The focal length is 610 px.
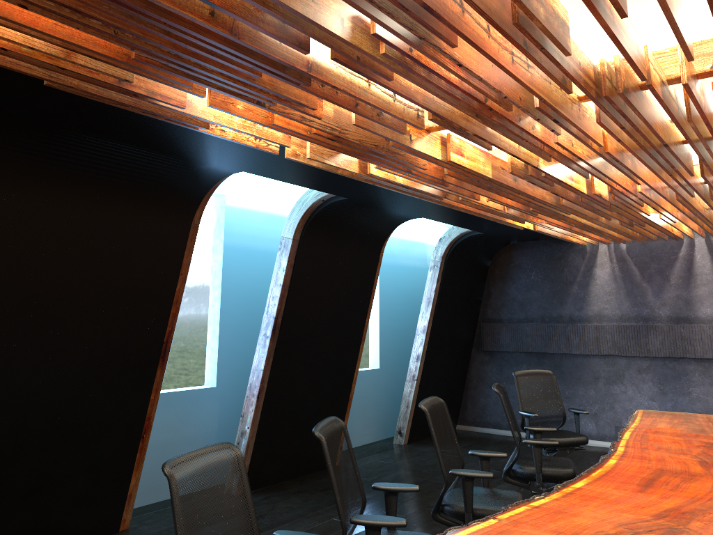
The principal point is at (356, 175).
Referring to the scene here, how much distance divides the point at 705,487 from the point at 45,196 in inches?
188

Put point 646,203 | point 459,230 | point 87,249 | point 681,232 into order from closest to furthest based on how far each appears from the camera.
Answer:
1. point 87,249
2. point 646,203
3. point 681,232
4. point 459,230

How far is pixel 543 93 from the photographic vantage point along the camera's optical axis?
10.2 ft

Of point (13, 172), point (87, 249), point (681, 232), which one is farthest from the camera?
point (681, 232)

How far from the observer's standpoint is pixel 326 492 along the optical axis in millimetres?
6502

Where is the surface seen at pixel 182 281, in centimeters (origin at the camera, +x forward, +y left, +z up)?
(552, 158, -96)

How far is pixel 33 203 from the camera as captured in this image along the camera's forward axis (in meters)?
4.38

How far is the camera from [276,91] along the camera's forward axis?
3024mm

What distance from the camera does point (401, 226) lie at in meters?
10.6

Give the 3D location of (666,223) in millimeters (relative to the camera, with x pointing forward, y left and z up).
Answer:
(7717, -3911, -599)

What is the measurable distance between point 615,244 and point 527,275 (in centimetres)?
148

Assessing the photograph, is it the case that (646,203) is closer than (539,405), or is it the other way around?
(646,203)

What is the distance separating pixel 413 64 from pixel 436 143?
1603 millimetres

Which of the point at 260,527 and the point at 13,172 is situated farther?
the point at 260,527

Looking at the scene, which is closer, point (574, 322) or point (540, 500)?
point (540, 500)

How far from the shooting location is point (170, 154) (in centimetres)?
469

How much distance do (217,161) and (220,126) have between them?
113cm

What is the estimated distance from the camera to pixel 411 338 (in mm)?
10410

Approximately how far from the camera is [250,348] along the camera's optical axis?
7.45 metres

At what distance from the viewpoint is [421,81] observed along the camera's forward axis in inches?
116

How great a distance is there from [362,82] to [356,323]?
16.6ft

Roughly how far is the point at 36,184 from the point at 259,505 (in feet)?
12.7

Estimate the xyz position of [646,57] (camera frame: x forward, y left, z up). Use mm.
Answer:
(2967, -1409, 575)
